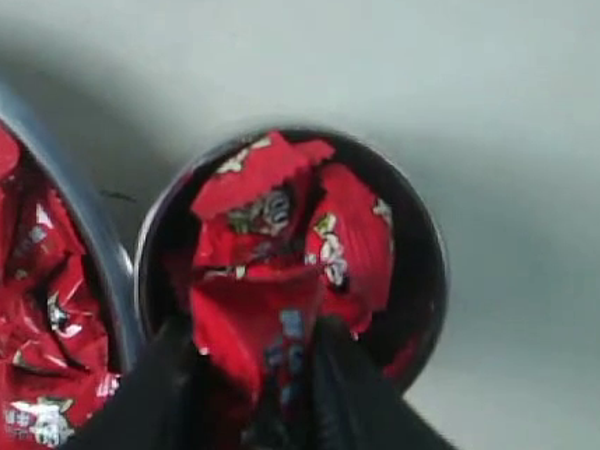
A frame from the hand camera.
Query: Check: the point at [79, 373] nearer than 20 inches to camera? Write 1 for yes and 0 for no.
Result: 1
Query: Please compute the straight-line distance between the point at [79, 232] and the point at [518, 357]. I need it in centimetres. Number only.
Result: 14.5
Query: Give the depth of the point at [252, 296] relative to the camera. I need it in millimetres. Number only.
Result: 102
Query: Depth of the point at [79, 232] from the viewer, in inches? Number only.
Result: 7.3
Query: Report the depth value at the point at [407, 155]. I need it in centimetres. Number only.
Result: 22.3
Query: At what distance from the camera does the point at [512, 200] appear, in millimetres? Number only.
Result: 227
